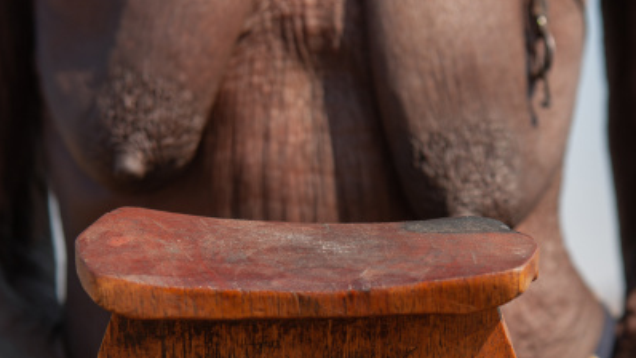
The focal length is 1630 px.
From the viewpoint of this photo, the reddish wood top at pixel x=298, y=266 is 475 mm away.
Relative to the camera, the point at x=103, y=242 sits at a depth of 483 mm.
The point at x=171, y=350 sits 486 mm from the camera.
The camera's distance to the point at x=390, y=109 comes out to 610 mm.
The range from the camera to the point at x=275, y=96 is 624 mm.
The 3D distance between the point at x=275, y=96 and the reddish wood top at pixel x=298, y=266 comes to 167 mm.
